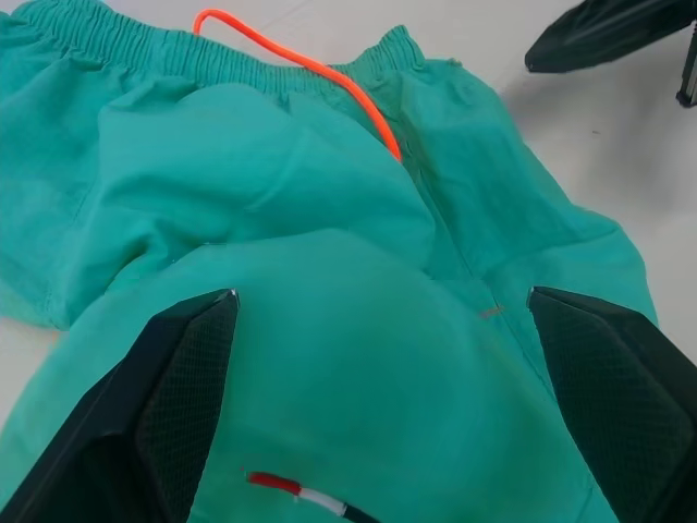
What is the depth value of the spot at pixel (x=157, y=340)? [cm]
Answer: Roughly 7.2 centimetres.
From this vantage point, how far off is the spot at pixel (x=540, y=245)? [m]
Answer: About 0.183 metres.
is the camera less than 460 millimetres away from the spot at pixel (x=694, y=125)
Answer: Yes
